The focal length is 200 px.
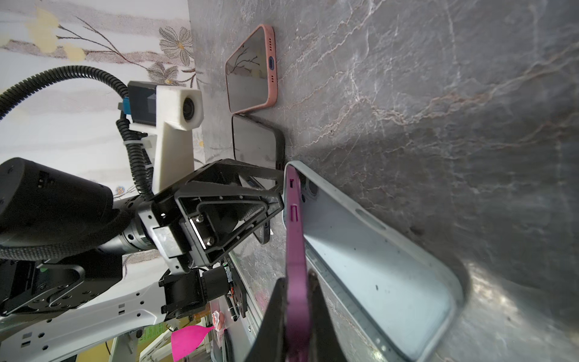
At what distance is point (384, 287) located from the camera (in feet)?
0.411

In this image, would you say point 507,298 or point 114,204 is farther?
point 114,204

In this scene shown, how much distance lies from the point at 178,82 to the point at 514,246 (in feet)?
2.593

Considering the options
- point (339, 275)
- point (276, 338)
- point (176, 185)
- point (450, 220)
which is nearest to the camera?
point (276, 338)

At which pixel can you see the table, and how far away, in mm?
(438,94), 92 mm

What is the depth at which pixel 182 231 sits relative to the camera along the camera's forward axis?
0.169 metres

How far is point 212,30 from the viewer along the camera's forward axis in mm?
401

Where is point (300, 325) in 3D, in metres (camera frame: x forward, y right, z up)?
(0.066, 0.001, -0.046)

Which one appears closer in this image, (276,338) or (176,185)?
(276,338)

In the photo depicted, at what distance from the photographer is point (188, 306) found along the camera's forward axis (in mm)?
418

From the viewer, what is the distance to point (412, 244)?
0.362 ft

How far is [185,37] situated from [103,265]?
2.158ft

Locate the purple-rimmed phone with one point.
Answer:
(296, 235)

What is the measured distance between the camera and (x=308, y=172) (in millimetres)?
179

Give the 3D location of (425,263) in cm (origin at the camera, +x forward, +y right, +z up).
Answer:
(10.2, 6.4, -4.2)

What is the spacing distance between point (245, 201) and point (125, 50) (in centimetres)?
68.4

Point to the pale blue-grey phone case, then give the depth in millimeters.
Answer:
(375, 266), 129 millimeters

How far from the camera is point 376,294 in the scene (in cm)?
13.1

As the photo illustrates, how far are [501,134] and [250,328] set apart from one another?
20.12 inches

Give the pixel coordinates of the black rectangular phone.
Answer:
[255,144]

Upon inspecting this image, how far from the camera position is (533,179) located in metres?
0.071
